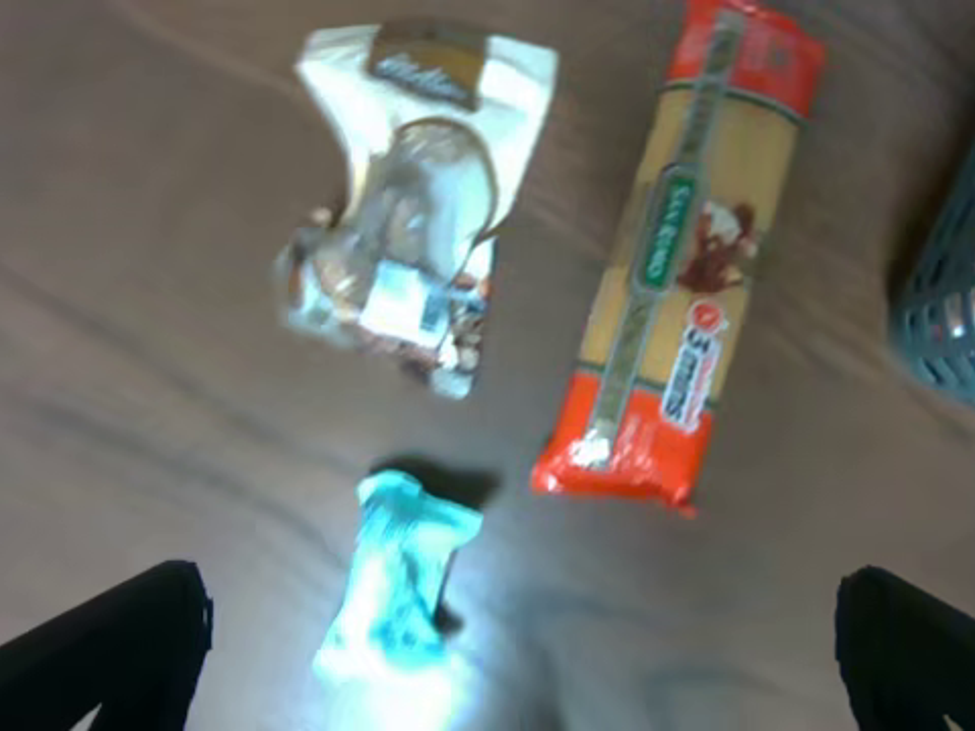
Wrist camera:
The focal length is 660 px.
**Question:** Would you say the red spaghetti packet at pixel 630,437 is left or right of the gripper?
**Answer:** My answer: right.

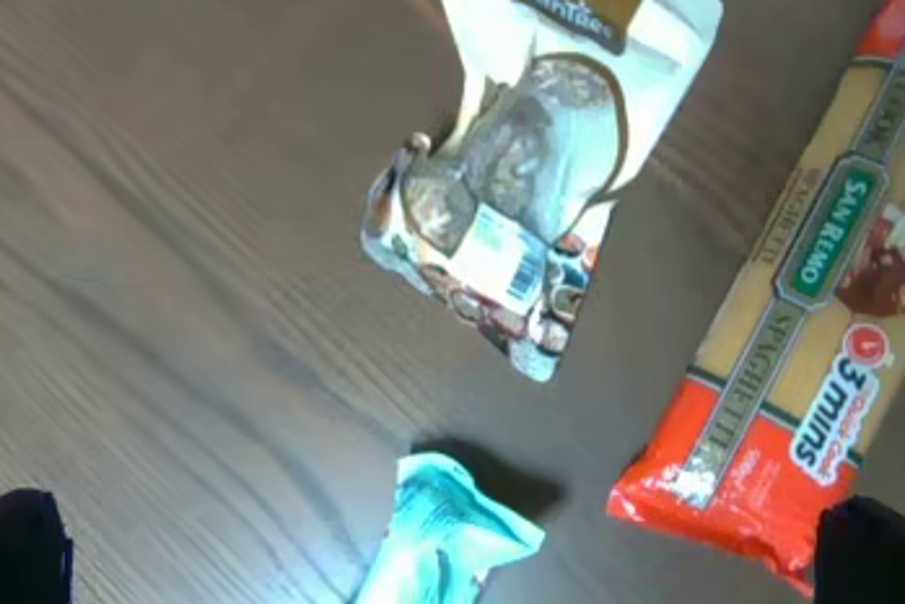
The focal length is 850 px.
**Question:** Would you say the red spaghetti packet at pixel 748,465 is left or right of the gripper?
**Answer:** My answer: right.

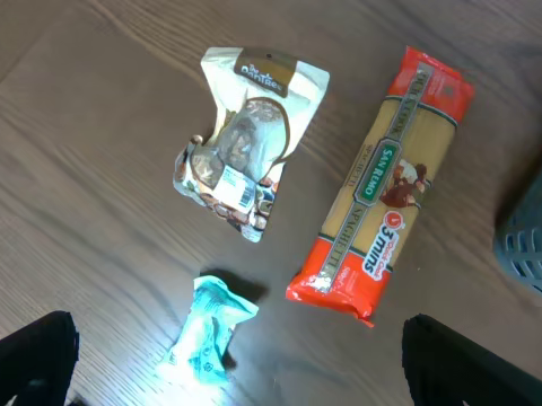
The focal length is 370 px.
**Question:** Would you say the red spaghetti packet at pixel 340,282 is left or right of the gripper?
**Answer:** My answer: right.

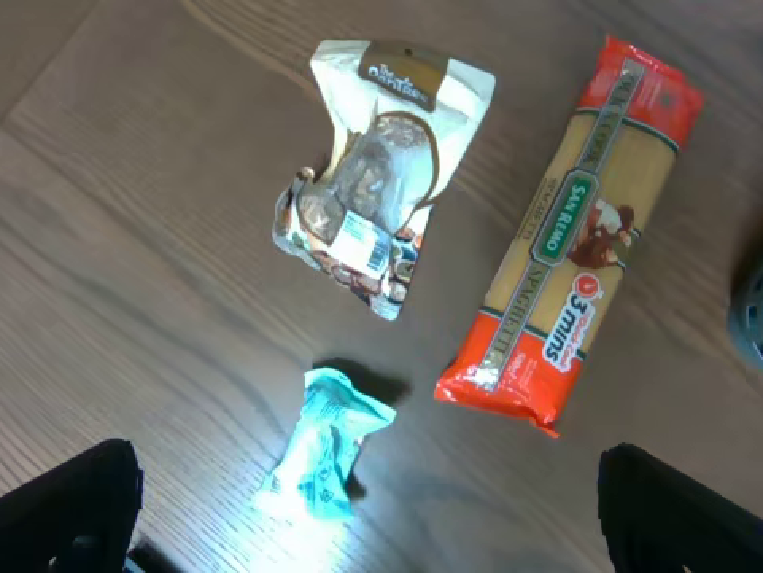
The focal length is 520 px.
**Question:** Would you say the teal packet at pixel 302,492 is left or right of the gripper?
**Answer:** My answer: left.

